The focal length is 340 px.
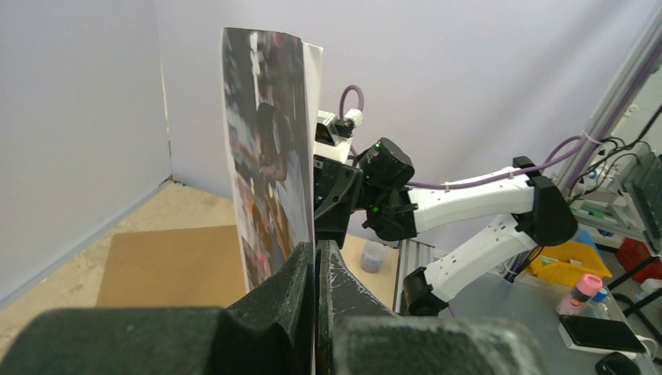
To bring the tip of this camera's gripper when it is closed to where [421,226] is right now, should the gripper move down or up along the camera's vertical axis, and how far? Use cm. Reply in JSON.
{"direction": "down", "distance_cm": 3.1}

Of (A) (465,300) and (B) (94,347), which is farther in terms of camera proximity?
(A) (465,300)

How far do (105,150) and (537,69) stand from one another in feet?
3.172

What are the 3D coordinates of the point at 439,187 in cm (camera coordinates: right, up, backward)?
(16.4, 0.5, -53.0)

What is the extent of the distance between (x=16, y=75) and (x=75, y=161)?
0.650ft

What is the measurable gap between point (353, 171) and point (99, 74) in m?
0.653

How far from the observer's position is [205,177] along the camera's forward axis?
102.8cm

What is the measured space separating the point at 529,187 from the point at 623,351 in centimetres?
54.6

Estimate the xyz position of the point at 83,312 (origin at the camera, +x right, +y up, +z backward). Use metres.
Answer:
(-0.025, -0.012, -0.033)

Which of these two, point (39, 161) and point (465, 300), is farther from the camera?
point (465, 300)

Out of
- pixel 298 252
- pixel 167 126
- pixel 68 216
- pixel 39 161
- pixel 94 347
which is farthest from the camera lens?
pixel 167 126

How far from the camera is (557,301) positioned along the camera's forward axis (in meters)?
0.868

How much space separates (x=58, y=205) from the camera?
27.22 inches

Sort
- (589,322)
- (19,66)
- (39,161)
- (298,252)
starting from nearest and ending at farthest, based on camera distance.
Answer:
(298,252) < (19,66) < (39,161) < (589,322)

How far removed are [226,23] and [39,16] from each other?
1.123 ft

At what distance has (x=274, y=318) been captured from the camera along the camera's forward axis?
0.068 meters

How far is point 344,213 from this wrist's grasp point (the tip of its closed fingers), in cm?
26.3

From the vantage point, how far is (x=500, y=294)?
85.6 cm

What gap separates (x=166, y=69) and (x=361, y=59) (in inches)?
20.64

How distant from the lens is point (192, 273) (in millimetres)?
743

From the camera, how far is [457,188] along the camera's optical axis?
1.719ft

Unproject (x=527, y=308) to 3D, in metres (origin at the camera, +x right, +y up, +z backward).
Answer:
(0.477, -0.294, -0.829)

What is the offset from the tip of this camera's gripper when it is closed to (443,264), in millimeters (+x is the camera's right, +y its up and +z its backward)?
(210, -114, -484)

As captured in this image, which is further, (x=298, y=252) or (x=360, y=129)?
(x=360, y=129)

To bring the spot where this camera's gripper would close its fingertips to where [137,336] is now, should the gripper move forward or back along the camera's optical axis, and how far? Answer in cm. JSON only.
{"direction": "back", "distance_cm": 11.7}

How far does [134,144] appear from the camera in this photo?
2.835 ft

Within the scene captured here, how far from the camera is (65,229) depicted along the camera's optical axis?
72.2 centimetres
